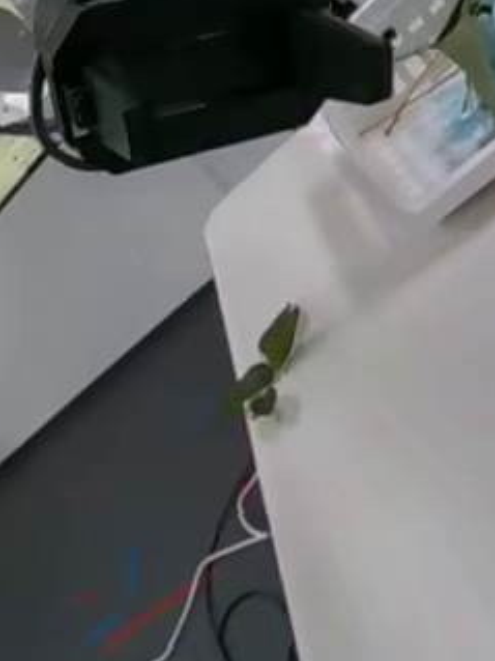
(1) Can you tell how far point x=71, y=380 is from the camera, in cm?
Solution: Looks like 291.9 cm.
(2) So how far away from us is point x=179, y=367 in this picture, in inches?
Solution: It's roughly 102.1 in from the lens.
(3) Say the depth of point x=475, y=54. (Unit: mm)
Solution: Somewhere near 711 mm.
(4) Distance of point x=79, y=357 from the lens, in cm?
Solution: About 286.9 cm from the camera.
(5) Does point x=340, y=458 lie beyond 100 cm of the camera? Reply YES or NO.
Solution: NO
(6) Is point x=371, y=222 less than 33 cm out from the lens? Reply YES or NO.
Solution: NO
